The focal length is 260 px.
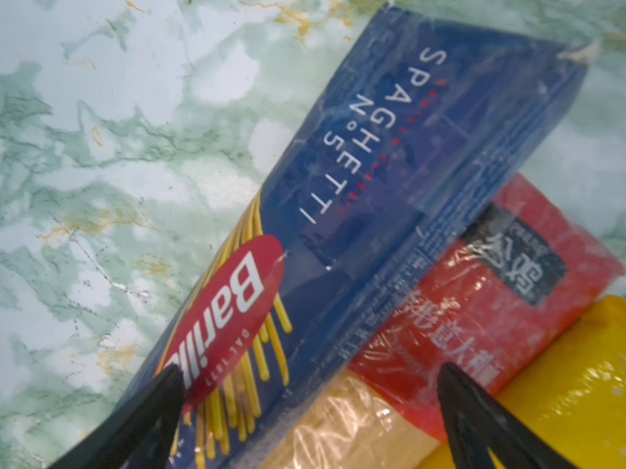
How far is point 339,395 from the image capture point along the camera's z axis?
114 mm

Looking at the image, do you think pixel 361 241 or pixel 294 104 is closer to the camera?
pixel 361 241

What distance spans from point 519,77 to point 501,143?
1.8cm

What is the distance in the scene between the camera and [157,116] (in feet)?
0.486

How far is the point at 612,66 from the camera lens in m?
0.115

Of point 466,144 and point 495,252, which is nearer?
point 466,144

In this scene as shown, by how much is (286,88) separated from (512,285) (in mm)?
131

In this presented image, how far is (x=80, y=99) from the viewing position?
0.506 ft

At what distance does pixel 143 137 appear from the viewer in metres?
0.151

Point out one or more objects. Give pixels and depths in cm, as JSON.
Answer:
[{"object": "yellow-ended bag", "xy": [603, 386], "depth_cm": 10.0}, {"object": "red-ended bag", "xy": [502, 284], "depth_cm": 9.9}, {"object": "dark-blue Barilla pack", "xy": [380, 183], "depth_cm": 8.5}]

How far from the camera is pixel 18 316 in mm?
176

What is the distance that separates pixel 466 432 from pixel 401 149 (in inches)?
3.24

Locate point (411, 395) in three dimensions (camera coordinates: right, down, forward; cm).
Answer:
(4.0, 6.1, 10.8)

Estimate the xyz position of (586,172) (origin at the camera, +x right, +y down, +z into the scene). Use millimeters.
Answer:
(125, -27, 120)

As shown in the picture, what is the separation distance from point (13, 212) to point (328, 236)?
21.7cm

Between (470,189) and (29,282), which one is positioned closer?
(470,189)

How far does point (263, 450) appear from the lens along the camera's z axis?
98 millimetres

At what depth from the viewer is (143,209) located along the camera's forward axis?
0.155 meters
